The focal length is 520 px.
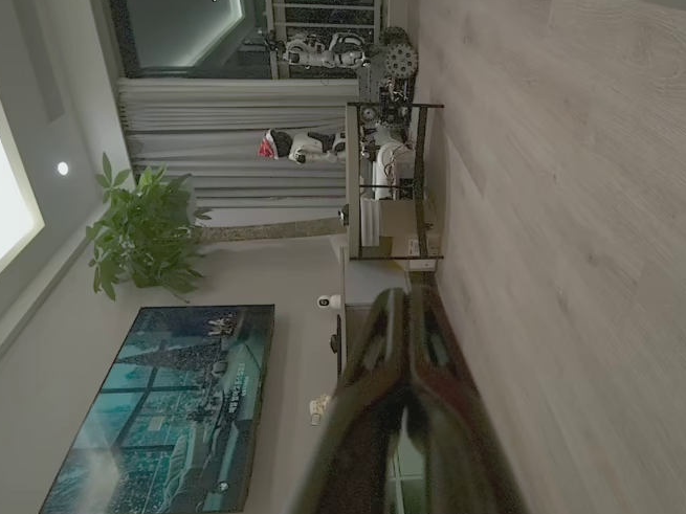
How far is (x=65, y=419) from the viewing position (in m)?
2.505

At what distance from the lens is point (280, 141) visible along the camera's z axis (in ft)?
11.573

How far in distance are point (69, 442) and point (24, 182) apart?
182.5 centimetres

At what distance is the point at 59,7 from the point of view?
138.75 inches

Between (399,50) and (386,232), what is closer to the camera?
(386,232)

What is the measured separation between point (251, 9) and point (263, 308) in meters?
2.178

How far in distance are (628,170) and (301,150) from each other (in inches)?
109.90

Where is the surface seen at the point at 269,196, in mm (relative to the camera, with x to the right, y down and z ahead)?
(-522, -439, 3875)

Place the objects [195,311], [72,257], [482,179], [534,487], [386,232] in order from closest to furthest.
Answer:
[534,487] → [482,179] → [386,232] → [195,311] → [72,257]

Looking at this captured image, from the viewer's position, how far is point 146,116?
12.509 feet

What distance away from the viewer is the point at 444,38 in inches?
88.93

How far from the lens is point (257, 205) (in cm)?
387.9

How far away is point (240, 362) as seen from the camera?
2.555 metres

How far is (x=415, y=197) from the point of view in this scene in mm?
2584

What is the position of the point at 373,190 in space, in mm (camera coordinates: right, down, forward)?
(168, -358, 2815)

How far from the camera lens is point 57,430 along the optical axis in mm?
2463

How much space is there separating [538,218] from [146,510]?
5.704 feet

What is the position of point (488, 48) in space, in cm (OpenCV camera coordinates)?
(46.6, -66.7, 160.1)

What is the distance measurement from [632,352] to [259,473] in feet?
5.455

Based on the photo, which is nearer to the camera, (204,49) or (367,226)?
(367,226)

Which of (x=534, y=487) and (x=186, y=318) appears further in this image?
(x=186, y=318)

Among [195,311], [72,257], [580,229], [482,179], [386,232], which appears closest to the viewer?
[580,229]

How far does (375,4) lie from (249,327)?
233.1 centimetres
